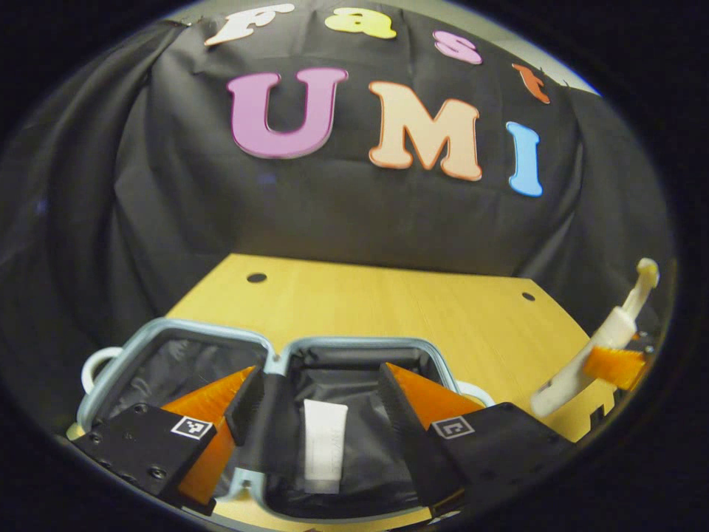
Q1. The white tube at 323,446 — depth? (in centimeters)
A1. Maybe 19.8 centimeters.

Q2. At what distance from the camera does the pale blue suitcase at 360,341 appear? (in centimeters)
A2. Its depth is about 31.4 centimeters.

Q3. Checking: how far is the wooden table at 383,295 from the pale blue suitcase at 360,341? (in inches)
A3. That's roughly 10.6 inches.

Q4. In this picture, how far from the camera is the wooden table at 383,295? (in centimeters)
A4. Close to 57.3 centimeters.

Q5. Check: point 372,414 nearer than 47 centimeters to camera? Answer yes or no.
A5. yes

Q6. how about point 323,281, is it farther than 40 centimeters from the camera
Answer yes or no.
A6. yes

